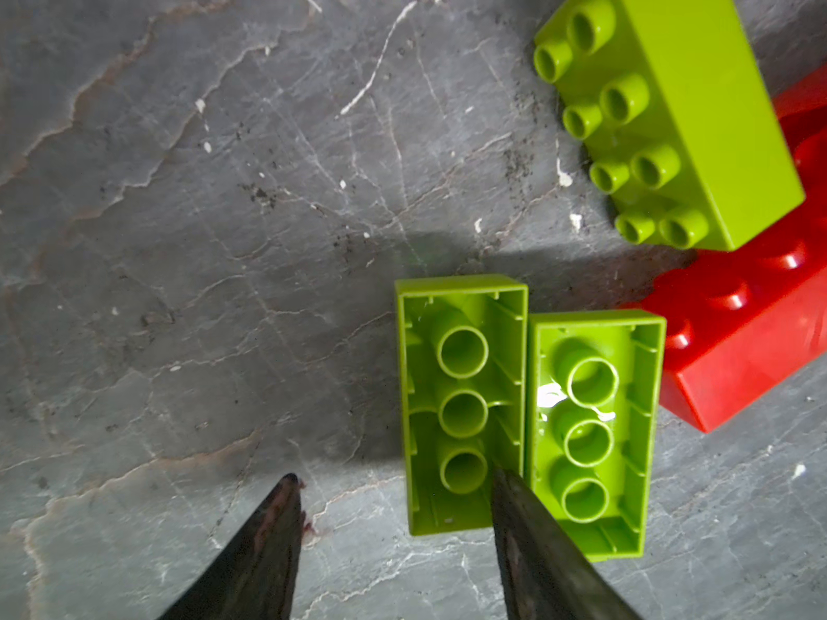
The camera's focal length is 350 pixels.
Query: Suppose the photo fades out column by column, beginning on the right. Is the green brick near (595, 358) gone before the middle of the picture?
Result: Yes
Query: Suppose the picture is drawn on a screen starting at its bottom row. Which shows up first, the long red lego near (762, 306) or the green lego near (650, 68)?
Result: The long red lego
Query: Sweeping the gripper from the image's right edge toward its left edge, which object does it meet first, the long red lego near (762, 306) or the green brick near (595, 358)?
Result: The long red lego
